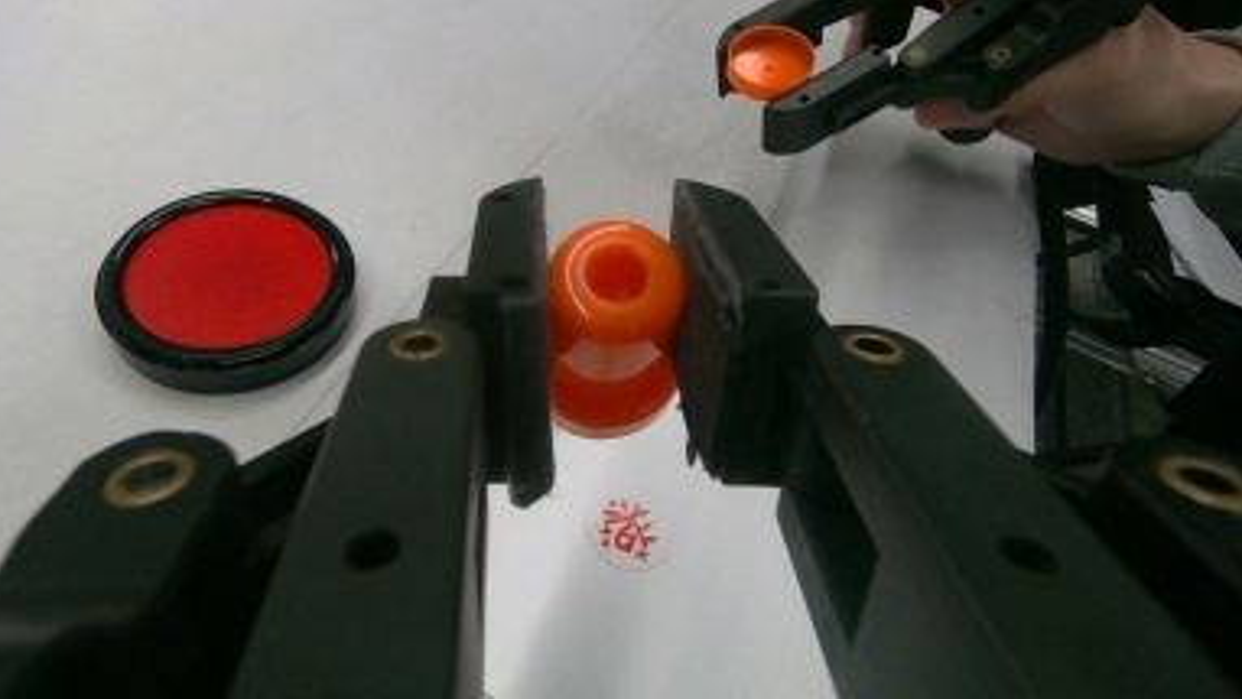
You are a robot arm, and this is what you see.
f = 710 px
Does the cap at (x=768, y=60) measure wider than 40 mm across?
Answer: no
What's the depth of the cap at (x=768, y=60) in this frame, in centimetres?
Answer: Along the camera's viewing axis, the cap at (x=768, y=60) is 22.4 cm out.
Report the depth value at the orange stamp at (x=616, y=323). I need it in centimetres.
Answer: The distance between the lens and the orange stamp at (x=616, y=323) is 9.4 cm.
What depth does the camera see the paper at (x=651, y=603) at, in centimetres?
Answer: The distance between the lens and the paper at (x=651, y=603) is 17.4 cm.
